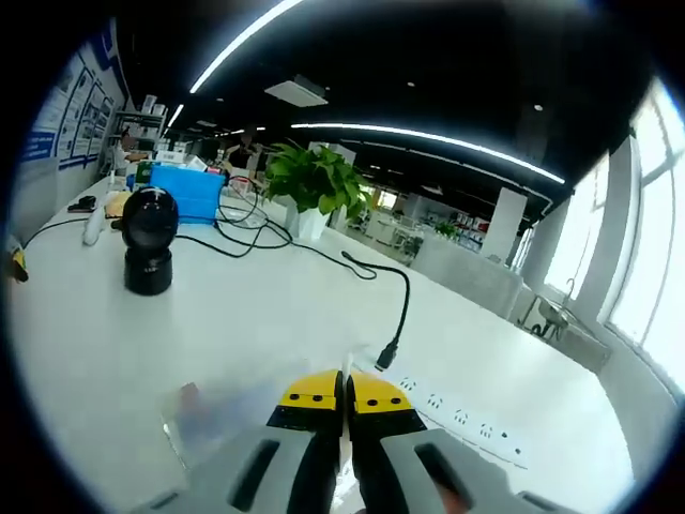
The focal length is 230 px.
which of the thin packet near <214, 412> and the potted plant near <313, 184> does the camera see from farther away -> potted plant
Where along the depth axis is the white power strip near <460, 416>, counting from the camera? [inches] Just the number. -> 8
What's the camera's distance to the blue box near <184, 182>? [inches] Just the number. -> 17
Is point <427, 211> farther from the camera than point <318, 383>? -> Yes
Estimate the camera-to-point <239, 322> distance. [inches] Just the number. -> 10
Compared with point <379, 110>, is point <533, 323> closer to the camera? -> Yes
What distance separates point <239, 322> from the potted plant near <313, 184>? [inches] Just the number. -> 19
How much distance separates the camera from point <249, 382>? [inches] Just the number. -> 7
